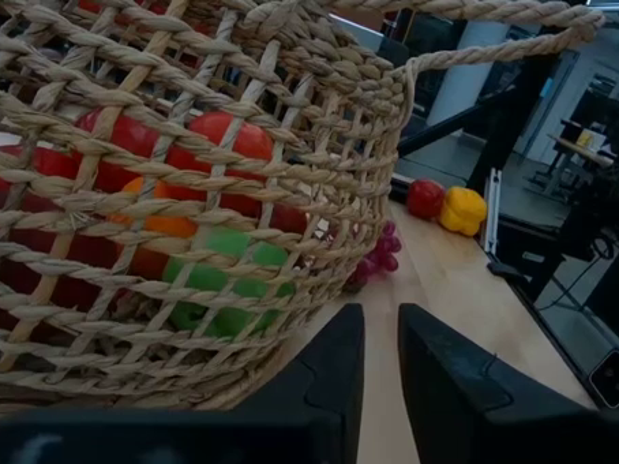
### Turning the picture 90 degrees clockwise into portrait, which half would hold the basket seen at (44,328), the bottom or top?
top

### Is it true that the part of the basket seen at (44,328) is anywhere but the right half of the image?
yes

### Which side should I shove the yellow pepper seen at (465,206) from, left or right, so it slides out of the frame across the closer side edge?
left

### Placing a thin print of this photo face up on a lightbox and looking down, which side would the yellow pepper seen at (465,206) appear on: right or left?
right

